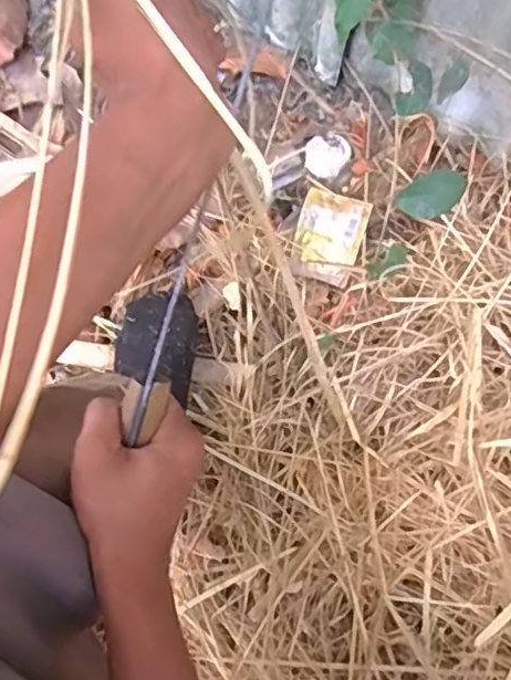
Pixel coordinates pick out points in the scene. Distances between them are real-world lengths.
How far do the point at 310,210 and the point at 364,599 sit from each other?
0.448 metres

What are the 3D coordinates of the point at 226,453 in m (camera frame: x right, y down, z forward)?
(-0.032, 0.125, 0.701)

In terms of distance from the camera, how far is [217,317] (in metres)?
0.782

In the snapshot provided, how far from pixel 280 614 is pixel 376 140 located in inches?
23.56

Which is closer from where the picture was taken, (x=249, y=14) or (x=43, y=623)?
(x=43, y=623)

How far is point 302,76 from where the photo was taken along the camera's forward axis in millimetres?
883

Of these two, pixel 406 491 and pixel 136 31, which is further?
pixel 406 491

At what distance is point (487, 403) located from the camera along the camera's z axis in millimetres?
677

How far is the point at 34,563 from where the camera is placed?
1.093 feet

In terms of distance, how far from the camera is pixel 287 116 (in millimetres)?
858

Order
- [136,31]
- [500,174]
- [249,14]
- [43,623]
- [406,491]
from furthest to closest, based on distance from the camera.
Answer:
[249,14] → [500,174] → [406,491] → [43,623] → [136,31]

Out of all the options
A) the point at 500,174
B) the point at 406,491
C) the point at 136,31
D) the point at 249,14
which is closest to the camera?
the point at 136,31

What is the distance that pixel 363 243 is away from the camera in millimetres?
794

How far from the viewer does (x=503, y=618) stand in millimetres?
533

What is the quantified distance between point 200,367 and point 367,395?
0.200 metres

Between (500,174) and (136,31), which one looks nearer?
(136,31)

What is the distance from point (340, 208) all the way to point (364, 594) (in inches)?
17.50

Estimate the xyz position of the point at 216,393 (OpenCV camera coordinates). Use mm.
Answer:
(-44, 60, 721)

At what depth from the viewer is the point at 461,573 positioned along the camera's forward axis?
609 millimetres

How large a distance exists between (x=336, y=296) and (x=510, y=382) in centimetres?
22.7

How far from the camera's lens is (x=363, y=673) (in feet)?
1.833

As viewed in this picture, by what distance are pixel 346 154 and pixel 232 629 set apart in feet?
1.883

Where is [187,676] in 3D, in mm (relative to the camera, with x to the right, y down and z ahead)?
(-36, 178, 334)
